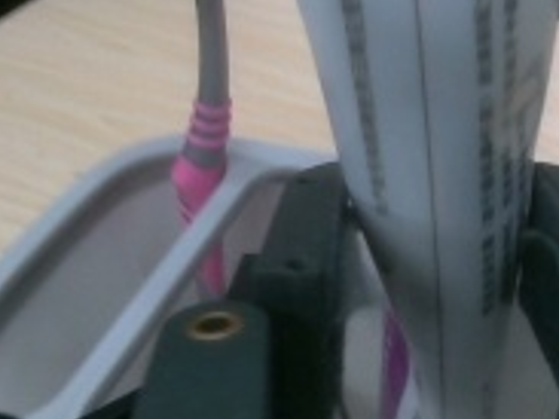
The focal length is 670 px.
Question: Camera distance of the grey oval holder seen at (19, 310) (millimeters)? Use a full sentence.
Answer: Relative to the camera, the grey oval holder seen at (19, 310) sits at a depth of 144 millimeters.

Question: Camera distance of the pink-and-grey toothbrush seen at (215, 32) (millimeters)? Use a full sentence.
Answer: Relative to the camera, the pink-and-grey toothbrush seen at (215, 32) sits at a depth of 125 millimeters.

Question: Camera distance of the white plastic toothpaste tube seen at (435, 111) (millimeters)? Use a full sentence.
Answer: Relative to the camera, the white plastic toothpaste tube seen at (435, 111) sits at a depth of 69 millimeters.

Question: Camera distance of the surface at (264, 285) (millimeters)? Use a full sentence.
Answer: Relative to the camera, the surface at (264, 285) sits at a depth of 74 millimeters.

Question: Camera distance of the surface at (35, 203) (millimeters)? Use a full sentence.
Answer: Relative to the camera, the surface at (35, 203) sits at a depth of 337 millimeters.

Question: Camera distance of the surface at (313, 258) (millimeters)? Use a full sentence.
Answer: Relative to the camera, the surface at (313, 258) sits at a depth of 76 millimeters.

